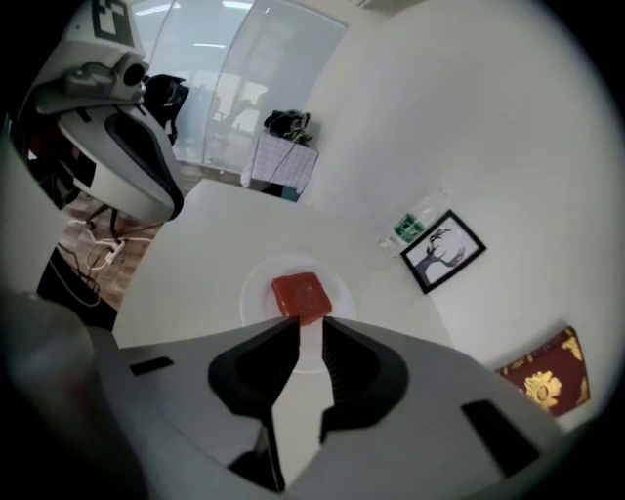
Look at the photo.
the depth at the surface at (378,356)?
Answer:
5.7 centimeters
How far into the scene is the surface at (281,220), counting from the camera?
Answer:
29.8 centimeters
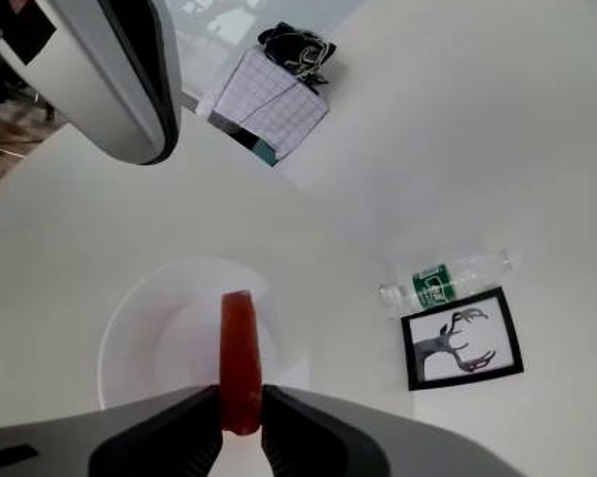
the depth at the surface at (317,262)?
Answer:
28.1 centimeters
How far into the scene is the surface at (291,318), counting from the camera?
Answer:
19.8 centimeters
